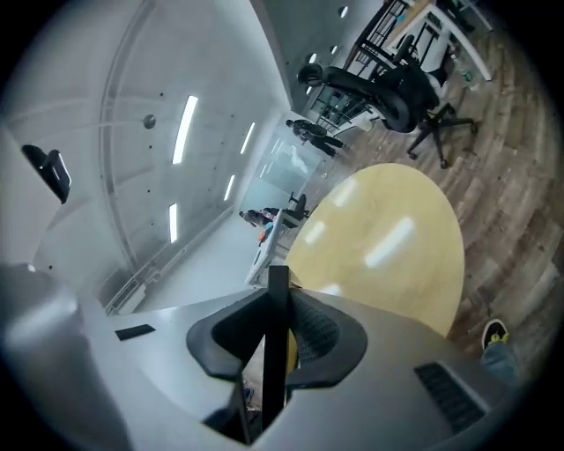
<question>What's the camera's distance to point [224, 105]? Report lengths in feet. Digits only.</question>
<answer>10.3</answer>
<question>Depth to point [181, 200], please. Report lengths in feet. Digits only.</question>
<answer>12.9</answer>
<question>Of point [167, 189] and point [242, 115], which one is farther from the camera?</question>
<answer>point [242, 115]</answer>
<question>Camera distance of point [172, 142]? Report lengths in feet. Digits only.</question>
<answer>7.7</answer>
